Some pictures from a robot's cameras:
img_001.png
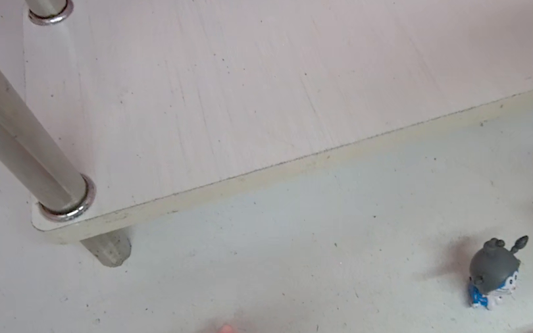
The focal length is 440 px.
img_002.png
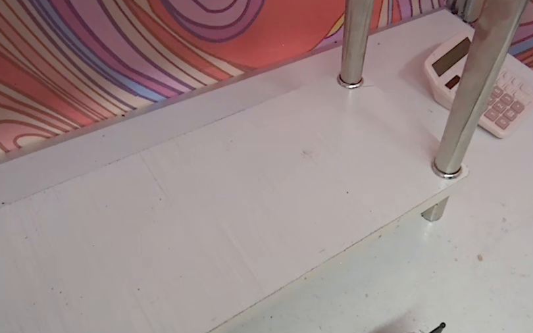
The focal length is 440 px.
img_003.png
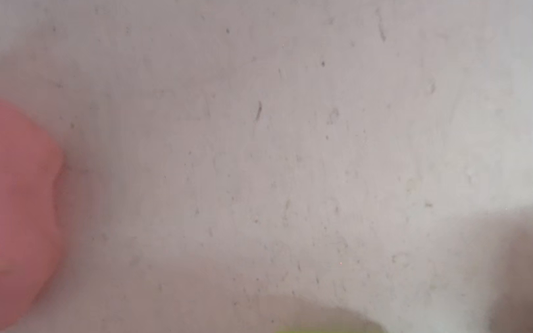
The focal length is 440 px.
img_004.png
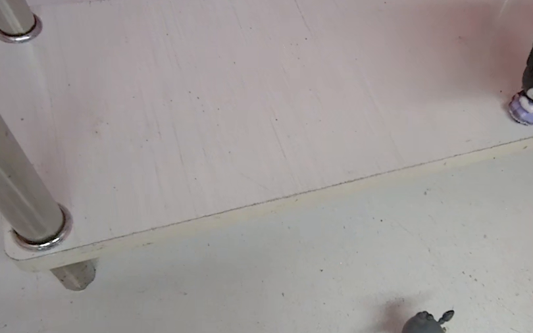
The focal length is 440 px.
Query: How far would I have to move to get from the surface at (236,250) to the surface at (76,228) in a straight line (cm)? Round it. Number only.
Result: 12
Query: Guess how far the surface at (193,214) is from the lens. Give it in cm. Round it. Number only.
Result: 28
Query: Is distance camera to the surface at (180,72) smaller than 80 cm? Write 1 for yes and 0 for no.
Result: 1
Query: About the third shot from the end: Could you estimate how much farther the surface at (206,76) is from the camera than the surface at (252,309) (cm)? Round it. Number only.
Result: 33
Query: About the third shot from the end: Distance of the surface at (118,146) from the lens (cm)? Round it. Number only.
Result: 57
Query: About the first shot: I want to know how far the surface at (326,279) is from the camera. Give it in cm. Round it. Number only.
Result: 29
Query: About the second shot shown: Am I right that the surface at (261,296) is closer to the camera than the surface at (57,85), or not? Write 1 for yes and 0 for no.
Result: 1
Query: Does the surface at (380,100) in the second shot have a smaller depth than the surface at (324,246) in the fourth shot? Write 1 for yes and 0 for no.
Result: 0
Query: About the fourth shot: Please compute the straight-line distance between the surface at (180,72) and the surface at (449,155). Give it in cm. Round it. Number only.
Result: 21
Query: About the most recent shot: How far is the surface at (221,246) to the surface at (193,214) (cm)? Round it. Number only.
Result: 7
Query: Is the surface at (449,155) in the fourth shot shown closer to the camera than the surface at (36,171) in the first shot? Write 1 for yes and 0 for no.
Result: 0
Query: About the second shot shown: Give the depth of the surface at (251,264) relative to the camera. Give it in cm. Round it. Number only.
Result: 36
